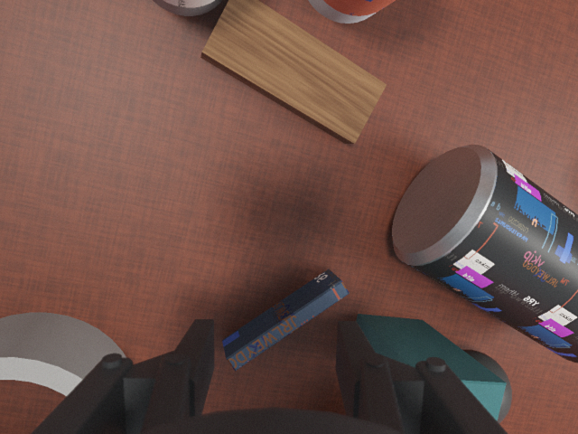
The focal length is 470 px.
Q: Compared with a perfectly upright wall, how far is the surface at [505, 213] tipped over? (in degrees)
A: 80
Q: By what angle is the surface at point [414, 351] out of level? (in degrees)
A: 90
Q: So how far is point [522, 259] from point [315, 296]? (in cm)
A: 9.5
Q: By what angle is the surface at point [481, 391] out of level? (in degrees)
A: 0
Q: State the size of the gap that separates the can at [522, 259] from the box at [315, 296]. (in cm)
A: 3.0
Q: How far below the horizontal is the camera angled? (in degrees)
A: 74
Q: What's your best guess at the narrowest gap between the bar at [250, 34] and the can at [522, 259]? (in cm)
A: 4.2
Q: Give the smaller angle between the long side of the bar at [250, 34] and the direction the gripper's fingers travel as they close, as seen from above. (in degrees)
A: 28
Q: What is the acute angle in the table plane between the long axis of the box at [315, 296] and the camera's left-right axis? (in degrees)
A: 31
